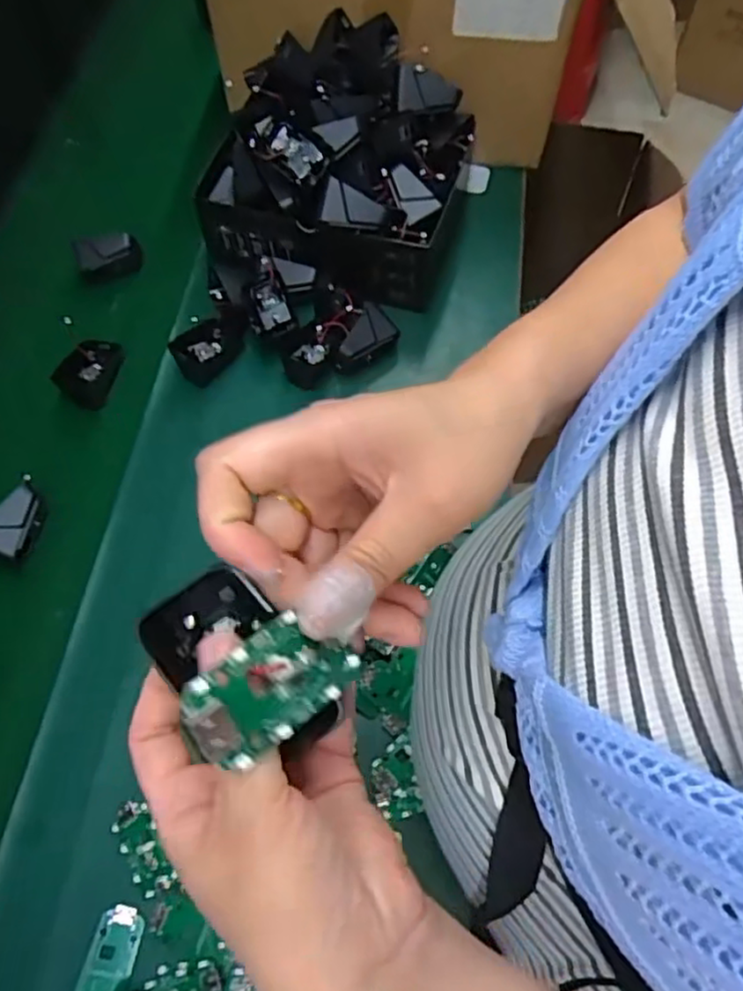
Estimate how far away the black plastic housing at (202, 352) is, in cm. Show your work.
Endpoints: (178, 368), (246, 323)
Physical size: about 7.8 cm
Apparent size = sqrt((246 - 178)^2 + (368 - 323)^2) = 82 px
Focal length: about 670 px
Distance = focal length * physical size / apparent size = 670 * 7.8 / 82 = 63.7 cm
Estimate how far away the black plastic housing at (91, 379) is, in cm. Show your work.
Endpoints: (107, 341), (78, 407)
Physical size: about 7.0 cm
Apparent size = sqrt((107 - 78)^2 + (407 - 341)^2) = 72 px
Distance = focal length * physical size / apparent size = 670 * 7.0 / 72 = 65.1 cm
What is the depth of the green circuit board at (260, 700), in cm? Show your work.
Endpoints: (195, 760), (351, 644)
Physical size: about 5.9 cm
Apparent size = sqrt((351 - 195)^2 + (760 - 644)^2) = 194 px
Distance = focal length * physical size / apparent size = 670 * 5.9 / 194 = 20.4 cm
